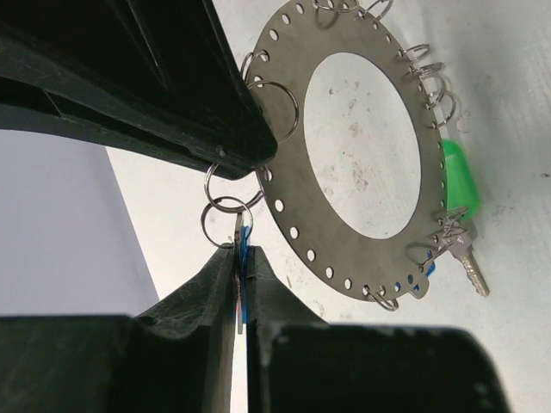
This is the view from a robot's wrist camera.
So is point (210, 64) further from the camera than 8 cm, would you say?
Yes.
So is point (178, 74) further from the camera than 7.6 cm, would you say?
Yes.
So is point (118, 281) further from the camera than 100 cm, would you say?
No.
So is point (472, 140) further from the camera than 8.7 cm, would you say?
Yes.
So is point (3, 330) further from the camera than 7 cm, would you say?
No.
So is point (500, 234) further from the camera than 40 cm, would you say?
No.
